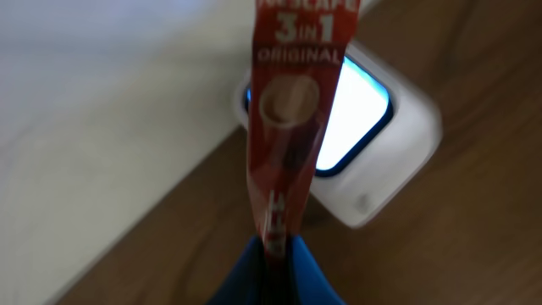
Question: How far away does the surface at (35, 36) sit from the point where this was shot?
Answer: 15.2 centimetres

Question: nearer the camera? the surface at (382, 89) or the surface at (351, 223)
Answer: the surface at (382, 89)

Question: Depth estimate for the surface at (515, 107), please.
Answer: 20.2 centimetres

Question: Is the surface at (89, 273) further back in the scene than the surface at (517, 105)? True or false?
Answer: true

